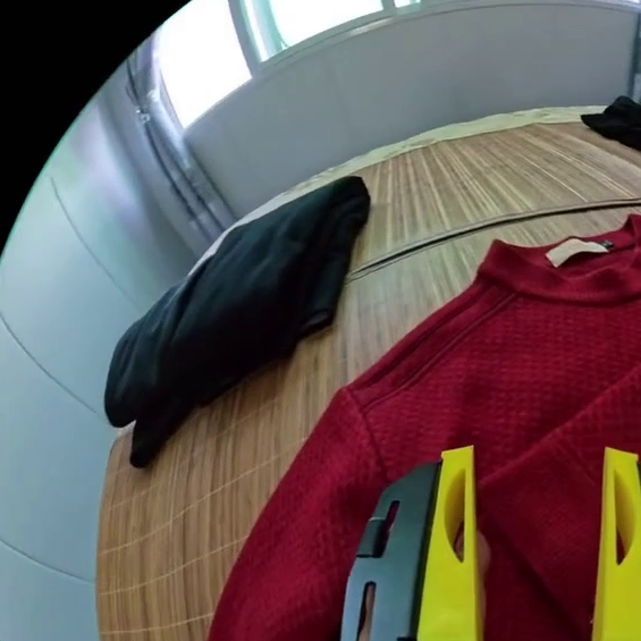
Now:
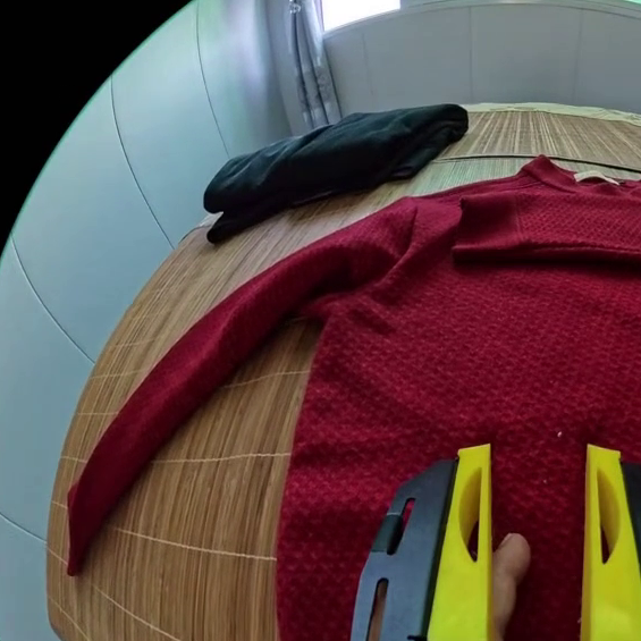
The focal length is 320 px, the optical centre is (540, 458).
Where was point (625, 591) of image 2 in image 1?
moved
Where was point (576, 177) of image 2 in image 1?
[554, 262]
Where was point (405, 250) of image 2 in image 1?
hidden
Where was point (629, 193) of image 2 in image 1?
[633, 269]
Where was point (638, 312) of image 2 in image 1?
out of view
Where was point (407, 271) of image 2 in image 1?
hidden
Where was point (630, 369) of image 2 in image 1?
out of view
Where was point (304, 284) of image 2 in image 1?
out of view
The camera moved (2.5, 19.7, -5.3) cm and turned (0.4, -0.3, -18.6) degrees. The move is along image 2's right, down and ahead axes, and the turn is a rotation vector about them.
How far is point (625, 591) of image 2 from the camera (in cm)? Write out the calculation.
Match in image 1: it moved, so can't triangulate
Estimated depth ≈ 7.3 cm
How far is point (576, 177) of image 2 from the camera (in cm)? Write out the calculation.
Match in image 1: (554, 262)
Lens distortion: too large to triangulate
Estimated depth ≈ 31.8 cm
